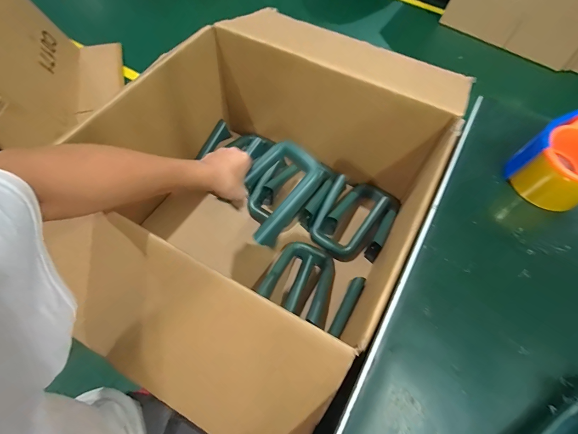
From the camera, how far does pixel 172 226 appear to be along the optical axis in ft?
2.214

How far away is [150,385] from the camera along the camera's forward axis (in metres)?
0.401

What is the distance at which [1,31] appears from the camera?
3.669 feet

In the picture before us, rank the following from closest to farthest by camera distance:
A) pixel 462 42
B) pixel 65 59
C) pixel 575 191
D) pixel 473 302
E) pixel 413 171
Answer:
pixel 473 302 → pixel 575 191 → pixel 413 171 → pixel 65 59 → pixel 462 42

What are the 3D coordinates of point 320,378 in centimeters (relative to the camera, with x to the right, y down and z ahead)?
(3.3, 17.3, 33.8)

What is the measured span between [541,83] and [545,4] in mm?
364

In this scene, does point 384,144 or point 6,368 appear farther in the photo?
point 384,144

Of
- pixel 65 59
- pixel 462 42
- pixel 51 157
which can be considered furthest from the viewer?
pixel 462 42

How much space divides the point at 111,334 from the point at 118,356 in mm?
31

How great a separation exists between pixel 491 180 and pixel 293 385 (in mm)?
368

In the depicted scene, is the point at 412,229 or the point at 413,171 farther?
the point at 413,171

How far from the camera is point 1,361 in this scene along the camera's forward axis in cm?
17.0

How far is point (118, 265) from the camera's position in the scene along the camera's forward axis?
402mm

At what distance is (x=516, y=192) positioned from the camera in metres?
0.430

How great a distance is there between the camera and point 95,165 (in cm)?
31.2

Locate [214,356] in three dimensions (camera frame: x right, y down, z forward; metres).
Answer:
(-0.088, 0.164, 0.369)

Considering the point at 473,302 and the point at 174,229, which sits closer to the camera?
the point at 473,302

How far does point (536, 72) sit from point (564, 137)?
1.692m

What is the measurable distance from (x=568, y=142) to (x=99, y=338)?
647 millimetres

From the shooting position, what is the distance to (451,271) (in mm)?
366

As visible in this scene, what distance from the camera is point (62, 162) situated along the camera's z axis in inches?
11.55

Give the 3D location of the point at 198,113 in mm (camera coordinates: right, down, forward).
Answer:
(-194, -221, 674)

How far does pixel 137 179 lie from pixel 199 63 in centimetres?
37.3
